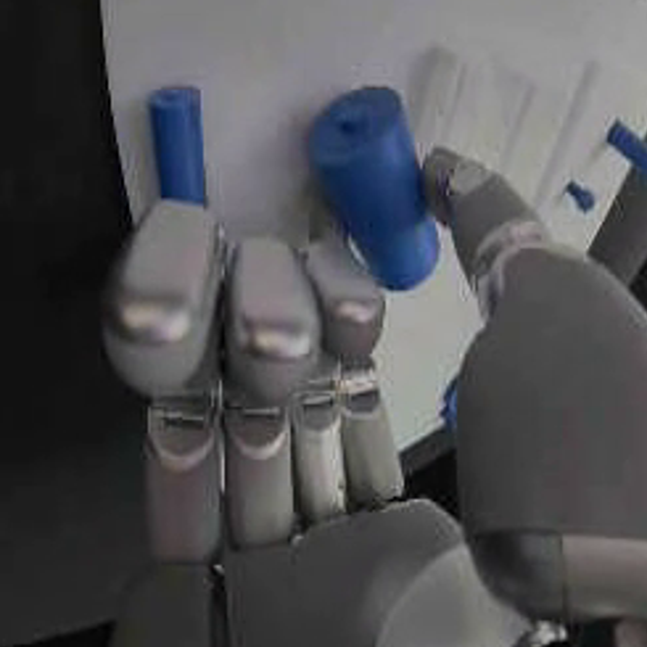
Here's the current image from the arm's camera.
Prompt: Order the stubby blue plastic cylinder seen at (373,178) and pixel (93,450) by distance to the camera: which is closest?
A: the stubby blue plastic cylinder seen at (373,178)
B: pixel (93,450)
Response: A

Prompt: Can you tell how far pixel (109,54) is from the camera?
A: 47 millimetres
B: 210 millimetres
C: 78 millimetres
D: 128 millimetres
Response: C

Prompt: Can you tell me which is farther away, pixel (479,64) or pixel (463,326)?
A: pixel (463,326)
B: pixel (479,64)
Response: A

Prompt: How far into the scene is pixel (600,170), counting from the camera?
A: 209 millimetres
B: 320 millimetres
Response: A

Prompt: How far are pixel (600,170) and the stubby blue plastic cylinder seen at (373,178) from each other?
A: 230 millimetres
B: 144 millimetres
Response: A

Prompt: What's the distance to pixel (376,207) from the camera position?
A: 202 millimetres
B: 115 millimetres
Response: B

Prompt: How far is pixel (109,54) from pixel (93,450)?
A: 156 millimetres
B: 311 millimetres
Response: A

